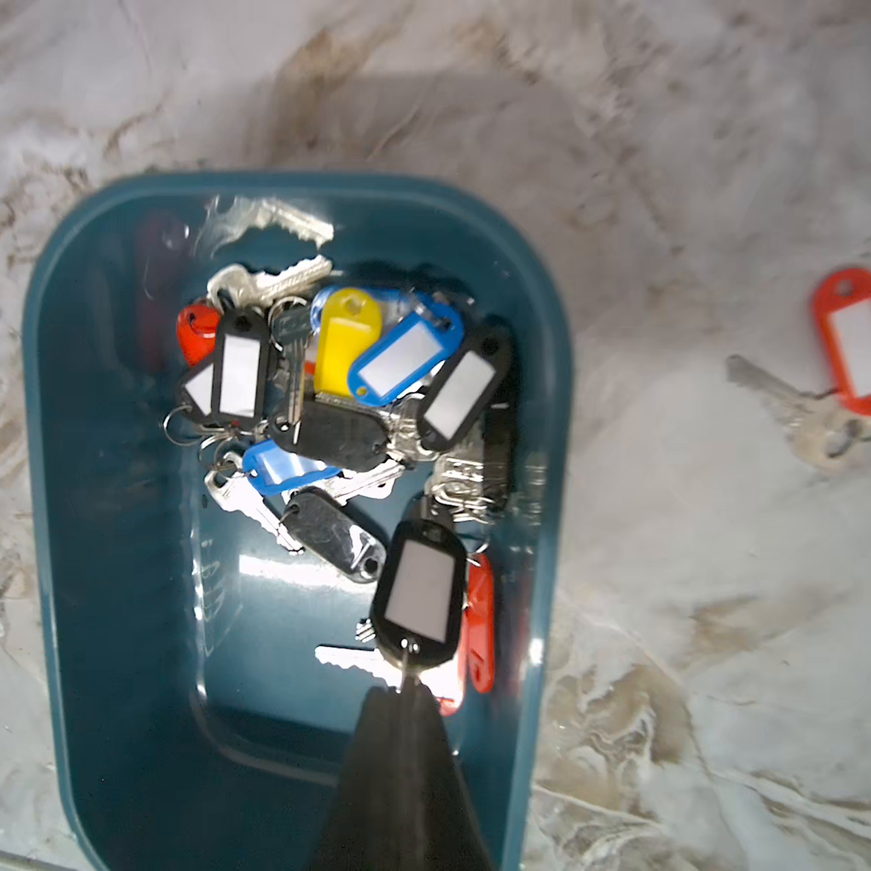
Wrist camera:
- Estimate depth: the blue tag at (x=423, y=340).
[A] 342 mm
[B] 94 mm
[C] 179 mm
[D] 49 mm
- [C]
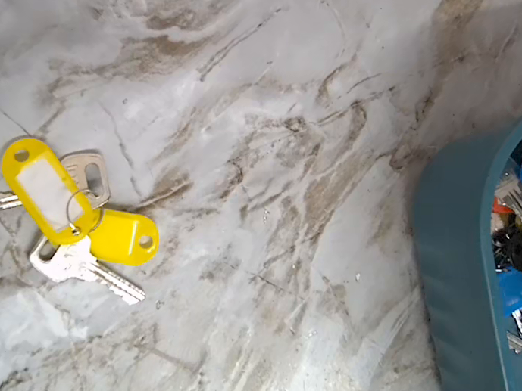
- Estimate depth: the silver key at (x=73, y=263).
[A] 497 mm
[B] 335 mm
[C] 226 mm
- [C]
